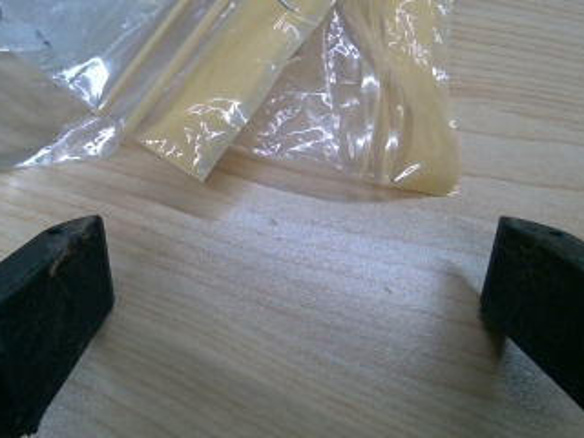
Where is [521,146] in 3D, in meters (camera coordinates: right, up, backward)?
(0.068, 0.022, -0.123)

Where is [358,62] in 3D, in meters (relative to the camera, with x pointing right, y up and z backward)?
(0.019, 0.045, -0.116)

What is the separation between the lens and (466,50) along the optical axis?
0.456 ft

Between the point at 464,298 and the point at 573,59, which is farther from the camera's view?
the point at 573,59

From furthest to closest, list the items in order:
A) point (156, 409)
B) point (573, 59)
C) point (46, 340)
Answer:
point (573, 59) → point (156, 409) → point (46, 340)

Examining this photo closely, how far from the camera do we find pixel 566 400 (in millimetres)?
93

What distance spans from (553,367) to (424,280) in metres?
0.033

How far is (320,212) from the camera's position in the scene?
0.108 metres

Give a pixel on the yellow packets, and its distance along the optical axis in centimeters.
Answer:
(243, 83), 9.7 centimeters

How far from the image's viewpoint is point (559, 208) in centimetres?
11.4

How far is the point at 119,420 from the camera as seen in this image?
8.3cm

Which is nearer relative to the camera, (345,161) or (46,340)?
(46,340)

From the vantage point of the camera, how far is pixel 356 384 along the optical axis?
0.091 metres

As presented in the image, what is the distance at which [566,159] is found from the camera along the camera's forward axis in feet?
0.399

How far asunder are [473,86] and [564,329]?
0.285 feet

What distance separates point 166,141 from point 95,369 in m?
0.056

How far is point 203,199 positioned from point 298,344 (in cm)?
4.5

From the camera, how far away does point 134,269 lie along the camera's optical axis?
98mm
